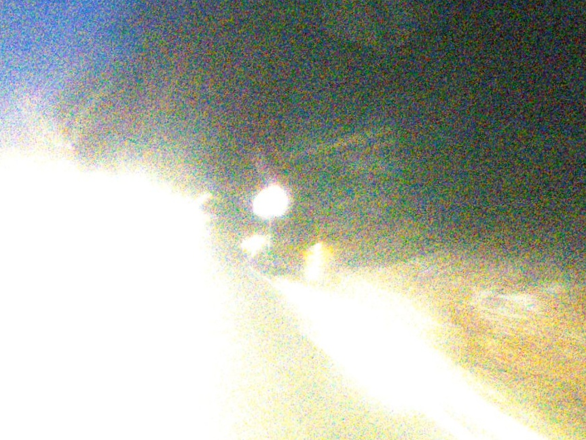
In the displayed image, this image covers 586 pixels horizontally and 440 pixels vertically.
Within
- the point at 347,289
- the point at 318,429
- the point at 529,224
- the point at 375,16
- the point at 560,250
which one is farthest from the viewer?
the point at 375,16

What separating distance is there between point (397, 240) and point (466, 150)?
2014 cm

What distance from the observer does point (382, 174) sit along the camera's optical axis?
170ft

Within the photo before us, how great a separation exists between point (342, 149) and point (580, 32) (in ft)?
102

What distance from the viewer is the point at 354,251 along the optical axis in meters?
50.8

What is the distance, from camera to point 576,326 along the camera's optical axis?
1221 centimetres

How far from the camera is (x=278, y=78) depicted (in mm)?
53072

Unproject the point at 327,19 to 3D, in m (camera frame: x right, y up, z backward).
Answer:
(1.18, 6.55, -37.78)

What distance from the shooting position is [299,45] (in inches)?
1422

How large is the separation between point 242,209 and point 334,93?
6.95m

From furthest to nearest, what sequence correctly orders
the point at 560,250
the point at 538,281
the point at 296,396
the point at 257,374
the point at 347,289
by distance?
1. the point at 347,289
2. the point at 560,250
3. the point at 538,281
4. the point at 257,374
5. the point at 296,396

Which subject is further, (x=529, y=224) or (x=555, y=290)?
(x=529, y=224)

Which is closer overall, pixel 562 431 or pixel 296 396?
pixel 562 431

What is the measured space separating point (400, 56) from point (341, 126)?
77.3 ft

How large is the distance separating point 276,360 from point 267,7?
3329 centimetres

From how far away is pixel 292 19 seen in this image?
36924mm

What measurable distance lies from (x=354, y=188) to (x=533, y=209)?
28533mm

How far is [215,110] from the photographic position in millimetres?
52984

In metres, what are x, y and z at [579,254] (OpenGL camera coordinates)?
(4.07, -0.46, -15.78)

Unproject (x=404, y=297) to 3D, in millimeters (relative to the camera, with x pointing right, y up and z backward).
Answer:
(2129, -1418, -21110)

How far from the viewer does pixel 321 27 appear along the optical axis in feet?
121

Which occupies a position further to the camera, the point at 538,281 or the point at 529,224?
the point at 529,224

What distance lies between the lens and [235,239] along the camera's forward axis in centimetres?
5317
